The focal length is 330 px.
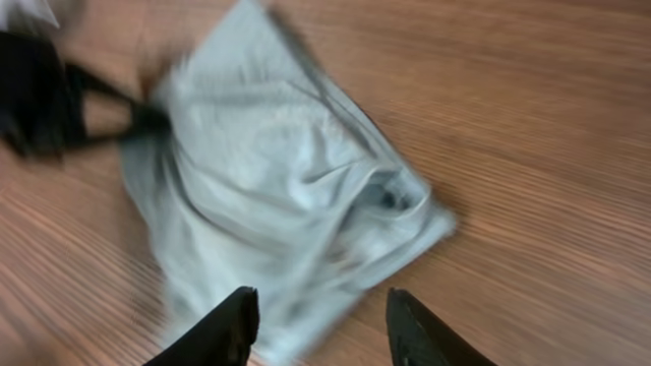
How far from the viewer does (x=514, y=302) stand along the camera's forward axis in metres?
0.195

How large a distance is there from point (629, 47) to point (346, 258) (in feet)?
0.684

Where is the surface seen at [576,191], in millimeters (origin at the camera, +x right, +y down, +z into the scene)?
(147, 6, 189)

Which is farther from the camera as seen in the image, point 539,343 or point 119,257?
point 119,257

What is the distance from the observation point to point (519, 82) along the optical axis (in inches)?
7.97

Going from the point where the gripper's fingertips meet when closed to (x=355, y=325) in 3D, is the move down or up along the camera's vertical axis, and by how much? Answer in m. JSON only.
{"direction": "down", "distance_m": 0.063}

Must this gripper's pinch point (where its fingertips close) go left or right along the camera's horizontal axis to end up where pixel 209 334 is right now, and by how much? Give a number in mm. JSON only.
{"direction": "left", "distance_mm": 22}

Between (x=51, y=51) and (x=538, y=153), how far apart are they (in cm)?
31.1

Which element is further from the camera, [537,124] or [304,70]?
[304,70]

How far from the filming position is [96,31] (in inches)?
13.01

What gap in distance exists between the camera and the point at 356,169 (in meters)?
0.232

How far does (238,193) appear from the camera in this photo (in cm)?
26.2

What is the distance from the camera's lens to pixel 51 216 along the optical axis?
1.091ft

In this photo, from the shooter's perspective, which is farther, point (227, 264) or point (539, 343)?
point (227, 264)

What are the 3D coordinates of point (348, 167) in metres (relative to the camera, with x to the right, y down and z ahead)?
(0.018, -0.010, 0.234)

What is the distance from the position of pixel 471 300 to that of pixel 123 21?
15.15 inches

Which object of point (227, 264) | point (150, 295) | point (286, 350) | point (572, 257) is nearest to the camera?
point (572, 257)

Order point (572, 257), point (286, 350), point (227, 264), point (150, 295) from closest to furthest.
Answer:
1. point (572, 257)
2. point (286, 350)
3. point (227, 264)
4. point (150, 295)

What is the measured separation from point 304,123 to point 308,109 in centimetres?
1.1

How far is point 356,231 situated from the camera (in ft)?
0.751

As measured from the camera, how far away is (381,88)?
0.755 ft

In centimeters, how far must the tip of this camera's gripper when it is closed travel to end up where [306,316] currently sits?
15.5

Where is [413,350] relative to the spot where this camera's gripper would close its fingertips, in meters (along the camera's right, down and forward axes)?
(0.021, 0.003, -0.021)

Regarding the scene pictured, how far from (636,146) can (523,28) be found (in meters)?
0.093

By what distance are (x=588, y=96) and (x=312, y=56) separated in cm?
17.9

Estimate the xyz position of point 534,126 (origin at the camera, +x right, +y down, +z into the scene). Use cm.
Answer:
(12.8, -3.4, 19.8)

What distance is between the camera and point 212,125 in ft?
0.901
